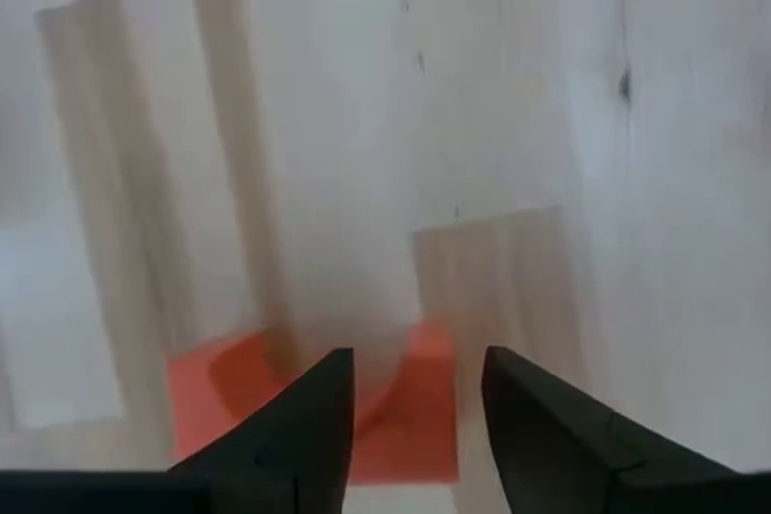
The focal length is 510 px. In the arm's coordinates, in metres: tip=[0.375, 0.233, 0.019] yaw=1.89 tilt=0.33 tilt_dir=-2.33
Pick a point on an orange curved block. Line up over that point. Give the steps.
Orange curved block: at (406, 410)
Going straight down, the gripper lands at: (424, 366)
Gap right in the picture: about -0.004 m
Gap up in the picture: about -0.009 m
Picture right, in the arm's axes = (cos(yaw), sin(yaw)) = (cos(1.89), sin(1.89)) = (-0.314, 0.949)
Picture up, in the arm's axes = (-sin(yaw), cos(yaw)) = (-0.949, -0.314)
Move = gap right * picture right + gap up * picture up = -0.004 * (-0.314, 0.949) + (-0.009) * (-0.949, -0.314) = (0.010, -0.001) m
Goal = tip + move = (0.375, 0.233) + (0.010, -0.001) = (0.385, 0.232) m
Distance to move = sqrt(0.010^2 + (-0.001)^2) = 0.010 m
Lined up before the move (within 0.02 m)? 0.010 < 0.02, so yes
